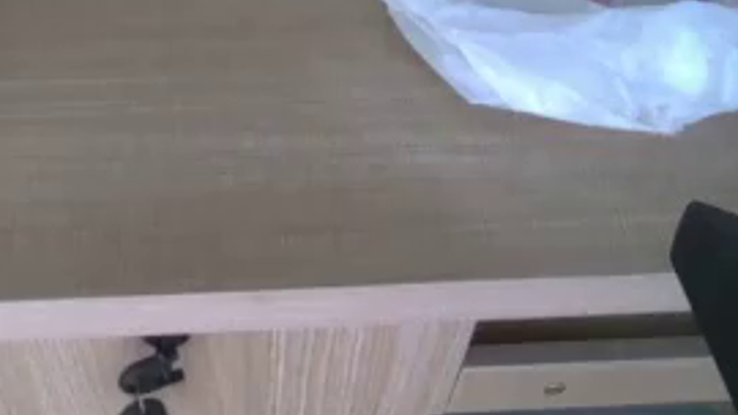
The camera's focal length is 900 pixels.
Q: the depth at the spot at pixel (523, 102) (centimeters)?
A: Around 41.9 centimeters
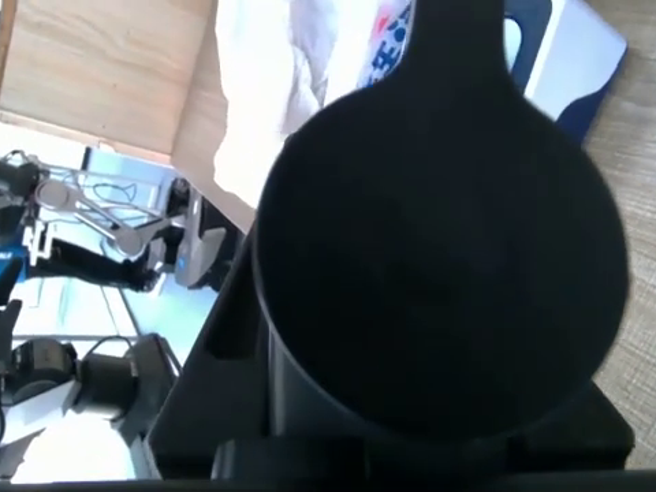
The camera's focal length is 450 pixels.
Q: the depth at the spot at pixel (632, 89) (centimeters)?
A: Around 22.7 centimeters
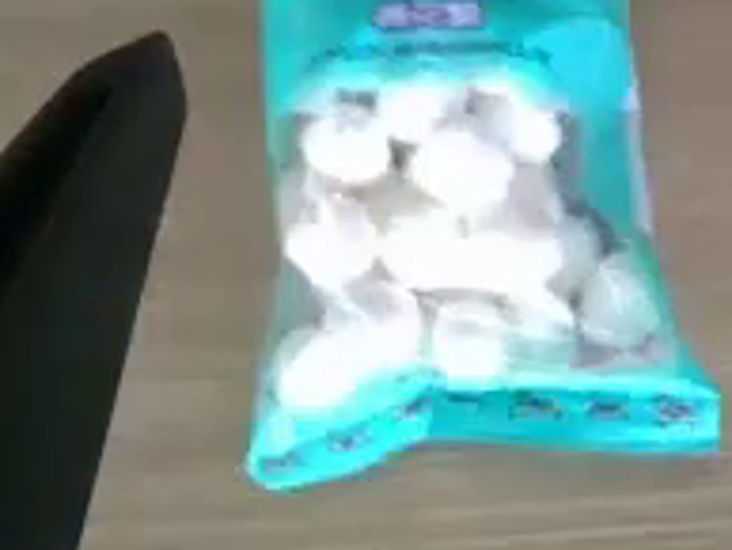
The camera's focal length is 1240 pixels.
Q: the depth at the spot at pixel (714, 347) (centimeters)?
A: Around 38.1 centimeters
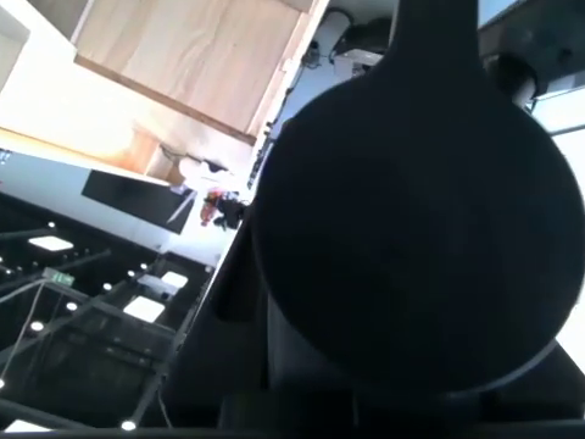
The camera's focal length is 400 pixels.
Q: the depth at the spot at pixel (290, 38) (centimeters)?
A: Around 72.7 centimeters
